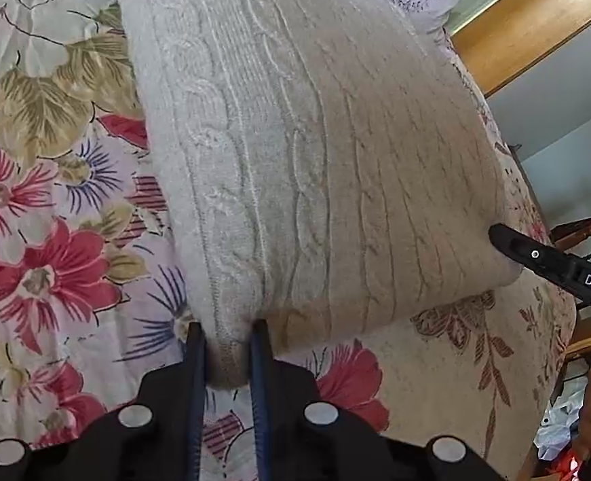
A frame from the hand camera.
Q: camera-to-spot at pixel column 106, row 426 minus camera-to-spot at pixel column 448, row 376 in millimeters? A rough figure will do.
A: -145mm.
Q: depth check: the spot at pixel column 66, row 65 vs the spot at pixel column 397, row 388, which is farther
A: The spot at pixel column 397, row 388.
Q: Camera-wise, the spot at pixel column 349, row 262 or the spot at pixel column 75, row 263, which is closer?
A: The spot at pixel column 75, row 263.
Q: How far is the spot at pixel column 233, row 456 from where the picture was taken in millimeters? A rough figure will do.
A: 118mm.
